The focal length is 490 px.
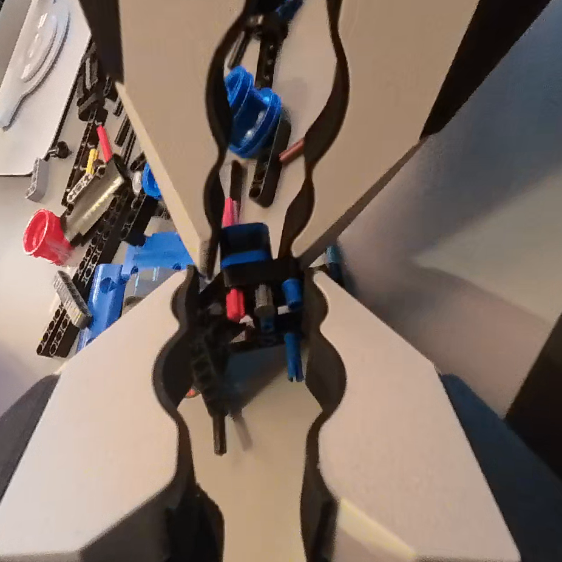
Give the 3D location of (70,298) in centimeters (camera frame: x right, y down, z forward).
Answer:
(-10.9, 1.1, 24.3)

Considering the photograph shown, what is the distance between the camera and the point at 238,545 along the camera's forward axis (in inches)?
6.20

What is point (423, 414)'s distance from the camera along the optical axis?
84 millimetres

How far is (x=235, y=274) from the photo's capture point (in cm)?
12.9

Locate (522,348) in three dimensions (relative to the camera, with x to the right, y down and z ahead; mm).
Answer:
(61, 19, 129)

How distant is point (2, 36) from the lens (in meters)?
0.53

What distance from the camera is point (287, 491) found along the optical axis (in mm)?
154

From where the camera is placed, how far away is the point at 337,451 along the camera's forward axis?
0.247 ft

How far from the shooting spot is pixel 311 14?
0.23 meters

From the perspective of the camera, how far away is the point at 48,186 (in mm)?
346

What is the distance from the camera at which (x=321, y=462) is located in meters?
0.07

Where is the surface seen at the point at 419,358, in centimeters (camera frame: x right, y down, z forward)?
(2.7, 1.6, 9.8)
